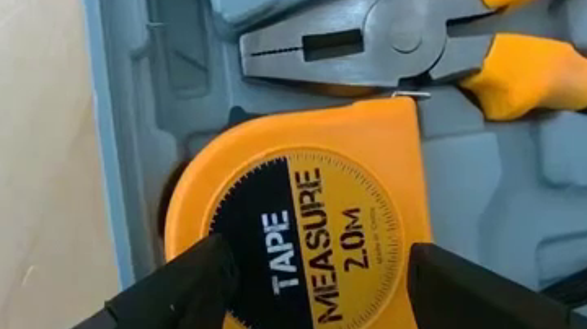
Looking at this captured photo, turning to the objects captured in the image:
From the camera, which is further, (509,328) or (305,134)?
(305,134)

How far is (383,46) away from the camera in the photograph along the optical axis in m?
0.120

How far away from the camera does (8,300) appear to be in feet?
0.406

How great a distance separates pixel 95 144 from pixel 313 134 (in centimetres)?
5.7

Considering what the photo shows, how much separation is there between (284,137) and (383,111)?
0.022 meters

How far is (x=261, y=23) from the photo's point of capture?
119 mm

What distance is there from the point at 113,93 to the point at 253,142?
0.031 m

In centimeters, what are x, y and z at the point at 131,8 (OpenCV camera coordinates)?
(-3.5, -3.3, 11.2)

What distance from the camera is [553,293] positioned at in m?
0.134

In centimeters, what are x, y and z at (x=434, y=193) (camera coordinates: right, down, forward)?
(3.3, 0.7, 12.5)

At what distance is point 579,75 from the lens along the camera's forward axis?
0.124 m

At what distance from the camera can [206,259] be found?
93 millimetres

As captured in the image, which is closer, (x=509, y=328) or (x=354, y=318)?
(x=509, y=328)

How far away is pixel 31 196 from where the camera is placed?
0.126 metres

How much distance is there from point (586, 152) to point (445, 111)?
36 mm

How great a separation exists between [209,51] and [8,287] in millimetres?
74

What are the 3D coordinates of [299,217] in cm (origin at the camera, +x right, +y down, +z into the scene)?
(0.1, 1.1, 10.7)

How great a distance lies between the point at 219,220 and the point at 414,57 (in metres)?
0.057

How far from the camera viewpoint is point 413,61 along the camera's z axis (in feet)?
0.397

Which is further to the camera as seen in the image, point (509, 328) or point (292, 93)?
point (292, 93)

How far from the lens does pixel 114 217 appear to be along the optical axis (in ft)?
0.355
